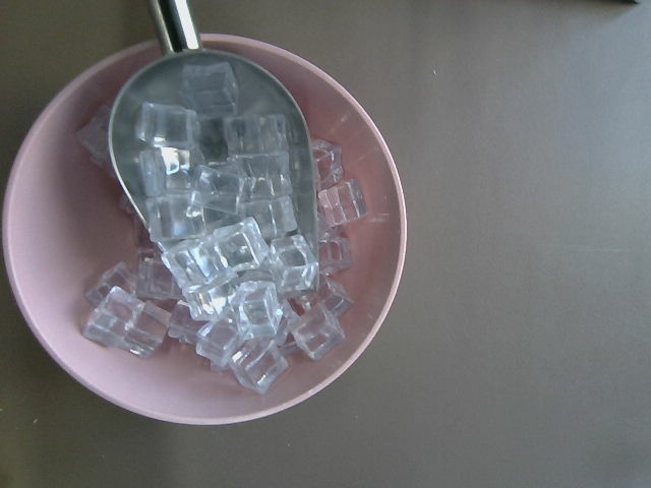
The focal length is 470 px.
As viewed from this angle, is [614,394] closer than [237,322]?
No

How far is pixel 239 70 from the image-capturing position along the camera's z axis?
234 millimetres

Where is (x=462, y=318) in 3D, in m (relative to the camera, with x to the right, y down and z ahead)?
(0.106, 0.059, 0.367)

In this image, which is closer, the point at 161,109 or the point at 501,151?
the point at 161,109

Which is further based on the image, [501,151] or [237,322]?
[501,151]

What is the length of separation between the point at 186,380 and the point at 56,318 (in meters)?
0.078

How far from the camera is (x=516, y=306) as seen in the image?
373mm

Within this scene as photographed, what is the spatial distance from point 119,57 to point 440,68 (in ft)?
0.740

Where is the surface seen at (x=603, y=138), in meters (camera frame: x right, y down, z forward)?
(0.220, -0.083, 0.373)

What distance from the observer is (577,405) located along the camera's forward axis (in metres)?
0.388

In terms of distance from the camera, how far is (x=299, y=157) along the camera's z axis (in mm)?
246

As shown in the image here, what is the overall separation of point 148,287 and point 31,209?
0.238 feet

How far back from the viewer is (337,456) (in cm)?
36.0

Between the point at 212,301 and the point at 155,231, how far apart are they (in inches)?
1.86

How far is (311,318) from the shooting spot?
0.275m

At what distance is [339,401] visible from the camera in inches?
14.04

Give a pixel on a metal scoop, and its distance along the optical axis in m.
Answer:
[203,154], 0.245 m

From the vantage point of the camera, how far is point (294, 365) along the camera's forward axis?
0.908ft
